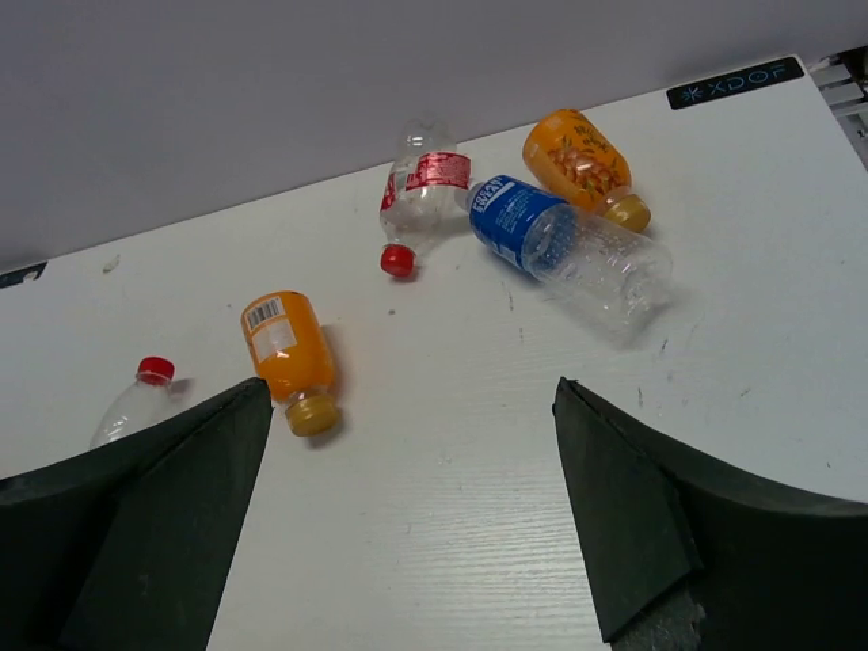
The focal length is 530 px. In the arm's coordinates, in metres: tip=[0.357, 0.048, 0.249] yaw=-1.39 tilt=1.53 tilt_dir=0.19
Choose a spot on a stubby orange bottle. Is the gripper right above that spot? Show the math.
Stubby orange bottle: pixel (288, 346)
Going straight down, the gripper lands at: (561, 573)
Offset right in the image ~ -0.184 m
Offset up in the image ~ 0.171 m
Image right, in the arm's axes = (cos(yaw), sin(yaw)) = (cos(-1.39), sin(-1.39)) = (0.180, -0.984)
Image up, in the arm's axes = (-sin(yaw), cos(yaw)) = (0.984, 0.180)
Move = offset right * image right + offset up * image up = -0.184 * (0.180, -0.984) + 0.171 * (0.984, 0.180) = (0.135, 0.212) m
Target = tip + move = (0.357, 0.048) + (0.135, 0.212) = (0.492, 0.260) m
Length of the move = sqrt(0.135**2 + 0.212**2) = 0.251 m
Lined up (within 0.02 m)? 0.251 >= 0.02, so no
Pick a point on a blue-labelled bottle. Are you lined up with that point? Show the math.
Blue-labelled bottle: pixel (594, 263)
Going straight down, the gripper lands at: (561, 573)
Offset right in the image ~ 0.060 m
Offset up in the image ~ 0.188 m
Image right, in the arm's axes = (cos(yaw), sin(yaw)) = (cos(-1.39), sin(-1.39)) = (0.180, -0.984)
Image up, in the arm's axes = (-sin(yaw), cos(yaw)) = (0.984, 0.180)
Move = offset right * image right + offset up * image up = 0.060 * (0.180, -0.984) + 0.188 * (0.984, 0.180) = (0.196, -0.025) m
Target = tip + move = (0.357, 0.048) + (0.196, -0.025) = (0.553, 0.023) m
Length of the move = sqrt(0.196**2 + (-0.025)**2) = 0.198 m
Lined up (within 0.02 m)? 0.198 >= 0.02, so no
